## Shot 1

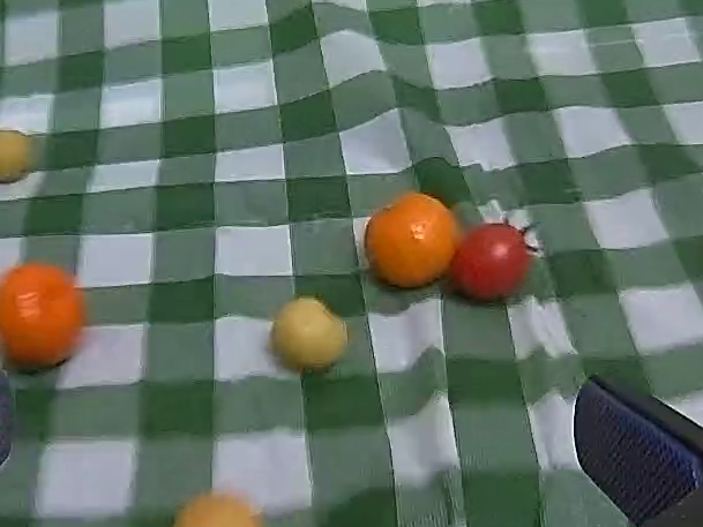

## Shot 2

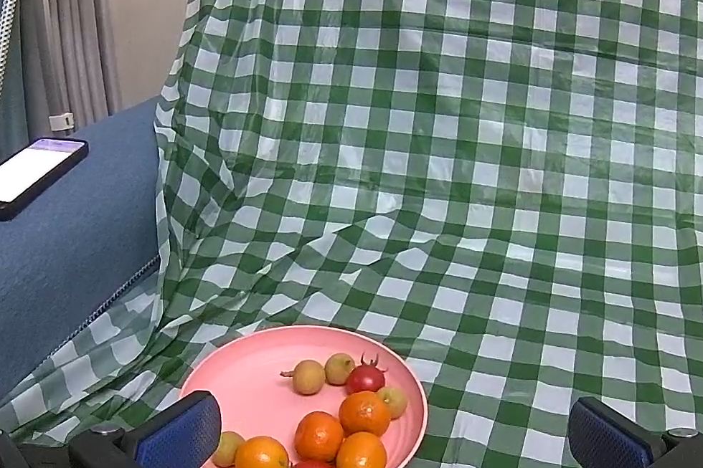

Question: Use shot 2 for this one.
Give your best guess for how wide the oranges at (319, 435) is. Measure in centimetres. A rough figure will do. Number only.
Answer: 3

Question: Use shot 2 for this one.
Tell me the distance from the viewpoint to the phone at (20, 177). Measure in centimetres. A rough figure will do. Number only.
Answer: 43

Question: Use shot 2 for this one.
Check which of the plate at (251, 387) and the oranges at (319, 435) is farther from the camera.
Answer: plate

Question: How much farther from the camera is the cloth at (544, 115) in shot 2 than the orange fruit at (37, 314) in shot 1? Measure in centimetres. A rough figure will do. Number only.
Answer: 38

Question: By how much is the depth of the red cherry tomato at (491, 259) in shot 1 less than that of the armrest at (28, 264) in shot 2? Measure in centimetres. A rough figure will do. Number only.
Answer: 6

